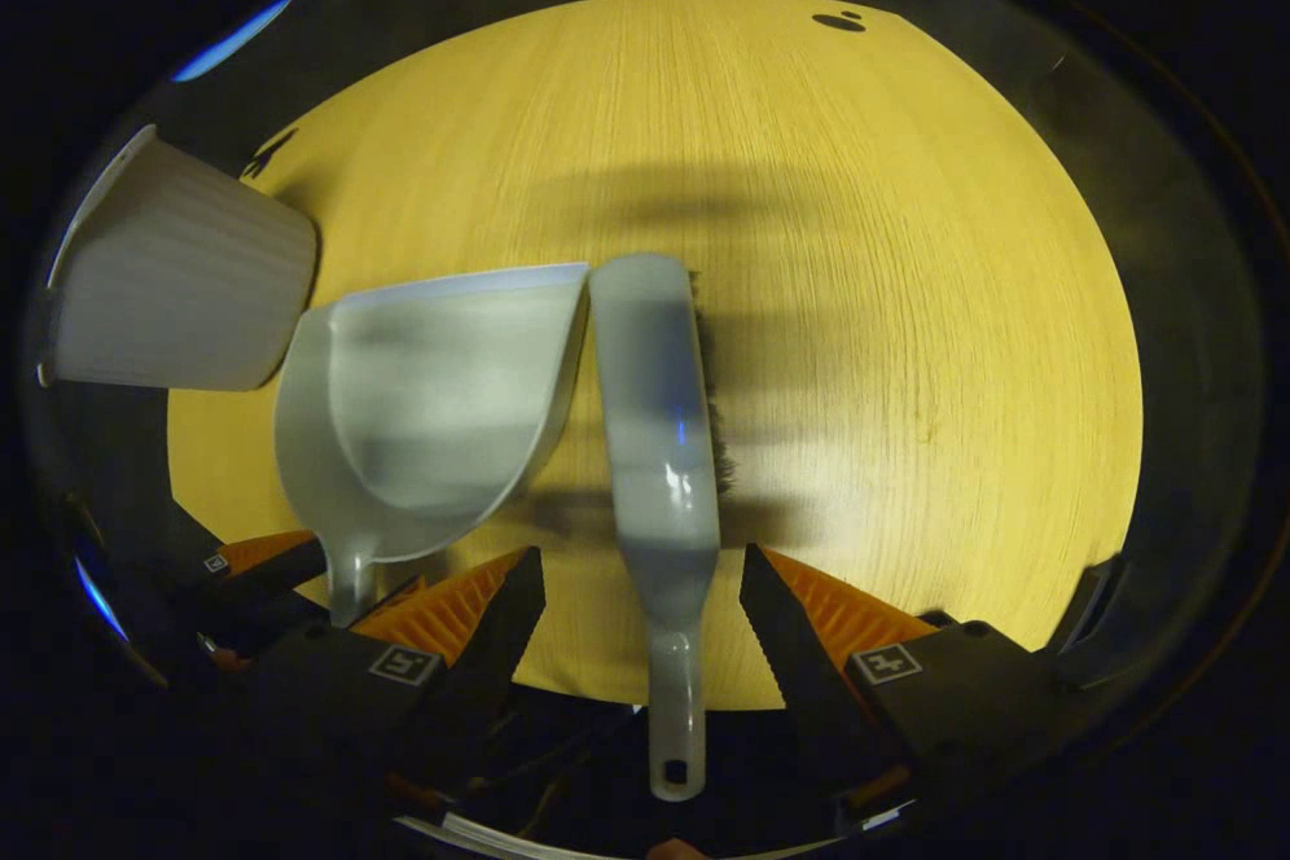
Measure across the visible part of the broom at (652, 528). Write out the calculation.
True size ≈ 3.9 cm
Endpoints: (616, 532), (719, 521)
Size in the image = √((719 − 616)² + (532 − 521)²) = 104 px
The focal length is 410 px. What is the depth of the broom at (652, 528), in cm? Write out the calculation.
Distance = focal length × true size ÷ size in the image = 410 × 3.9 ÷ 104 = 15.4 cm
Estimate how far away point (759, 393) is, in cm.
18.3
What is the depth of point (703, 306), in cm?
19.2
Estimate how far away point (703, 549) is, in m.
0.145
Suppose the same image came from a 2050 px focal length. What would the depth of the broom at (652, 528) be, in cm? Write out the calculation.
Distance = focal length × true size ÷ size in the image = 2050 × 3.9 ÷ 104 = 76.9 cm
